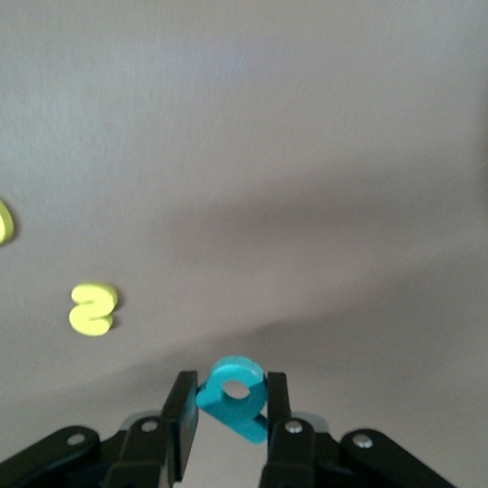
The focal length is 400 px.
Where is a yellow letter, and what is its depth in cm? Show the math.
Position in the image: (89, 317)
Edge pixels: (90, 335), (96, 283)
Size in the image = sqrt((96 - 90)^2 + (335 - 283)^2) = 52 px
Actual size: about 2.6 cm
Depth = focal length * actual size / size in the image = 400 * 2.6 / 52 = 20.0 cm
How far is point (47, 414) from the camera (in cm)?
20.7
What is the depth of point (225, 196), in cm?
19.1
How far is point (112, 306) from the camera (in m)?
0.189
